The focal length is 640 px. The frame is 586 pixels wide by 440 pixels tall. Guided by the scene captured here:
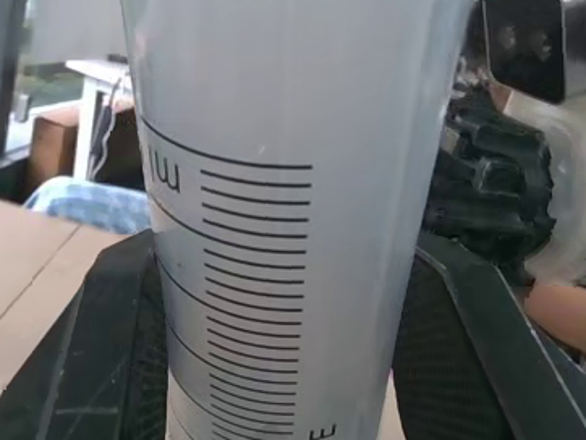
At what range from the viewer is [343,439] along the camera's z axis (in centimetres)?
8.6

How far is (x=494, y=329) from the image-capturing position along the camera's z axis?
69mm

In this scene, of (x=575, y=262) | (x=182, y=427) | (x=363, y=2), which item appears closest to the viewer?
(x=363, y=2)

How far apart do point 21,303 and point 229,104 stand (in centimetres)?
39.3

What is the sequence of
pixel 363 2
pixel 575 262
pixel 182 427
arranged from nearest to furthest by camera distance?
pixel 363 2 < pixel 182 427 < pixel 575 262

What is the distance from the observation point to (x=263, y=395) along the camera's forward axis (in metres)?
0.078

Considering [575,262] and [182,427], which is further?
[575,262]

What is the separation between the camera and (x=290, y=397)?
0.078 metres

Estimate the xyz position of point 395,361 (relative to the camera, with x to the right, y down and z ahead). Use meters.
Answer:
(0.014, 0.020, 0.090)

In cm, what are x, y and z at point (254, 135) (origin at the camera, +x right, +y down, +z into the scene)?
(-0.4, -0.8, 6.0)

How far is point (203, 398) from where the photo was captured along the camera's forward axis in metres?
0.082

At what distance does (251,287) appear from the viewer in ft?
0.227

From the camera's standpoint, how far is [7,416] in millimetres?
60

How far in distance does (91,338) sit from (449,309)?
0.128 feet

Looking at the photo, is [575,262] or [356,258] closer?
[356,258]

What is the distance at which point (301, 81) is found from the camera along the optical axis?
0.059 m

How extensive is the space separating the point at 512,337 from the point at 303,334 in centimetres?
2.2

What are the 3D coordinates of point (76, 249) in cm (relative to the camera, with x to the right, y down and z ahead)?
(-17.3, 2.4, 49.4)

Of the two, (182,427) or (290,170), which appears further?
(182,427)

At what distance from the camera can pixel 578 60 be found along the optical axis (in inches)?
8.71

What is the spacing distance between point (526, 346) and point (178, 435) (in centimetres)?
5.0

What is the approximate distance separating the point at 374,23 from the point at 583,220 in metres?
0.220
